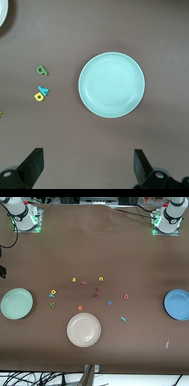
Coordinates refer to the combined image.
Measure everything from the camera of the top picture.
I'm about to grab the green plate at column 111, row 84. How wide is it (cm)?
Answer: Probably around 20 centimeters.
